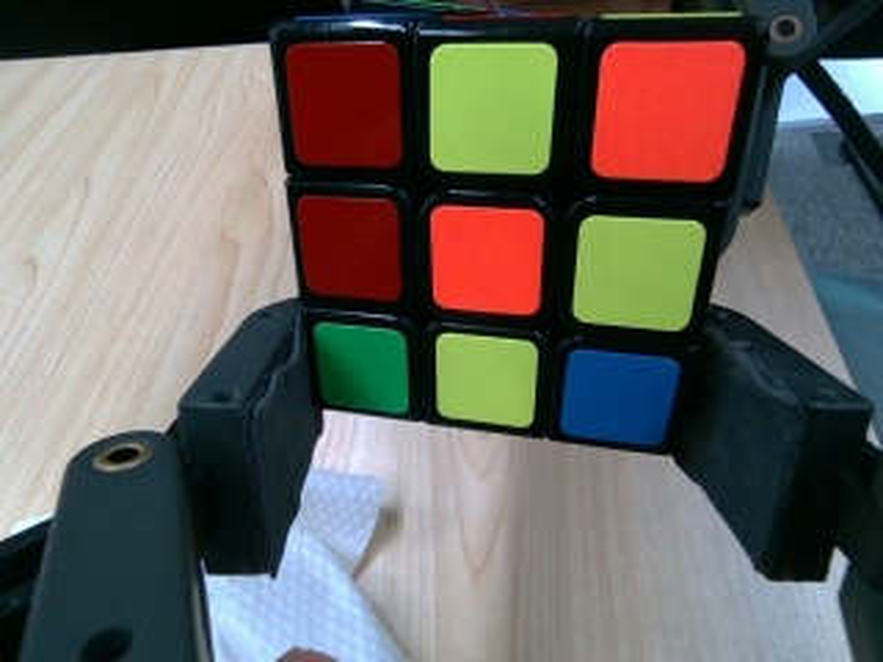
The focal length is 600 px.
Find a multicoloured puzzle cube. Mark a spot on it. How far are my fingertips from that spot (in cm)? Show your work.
Where the fingertips would meet: at (483, 341), depth ~ 11.2 cm
Multicoloured puzzle cube: at (517, 147), depth ~ 7.3 cm
Ahead = object depth - fingertip depth = 7.3 - 11.2 = -3.9 cm
Right of the fingertips ~ 0.1 cm
Down from the fingertips ~ -2.4 cm
Straight-line distance = sqrt(ahead**2 + right**2 + down**2) = sqrt((-3.9)**2 + 0.1**2 + (-2.4)**2) = 4.6 cm
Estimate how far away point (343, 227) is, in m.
0.082
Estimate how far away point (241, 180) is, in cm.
31.7
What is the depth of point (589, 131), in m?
0.070
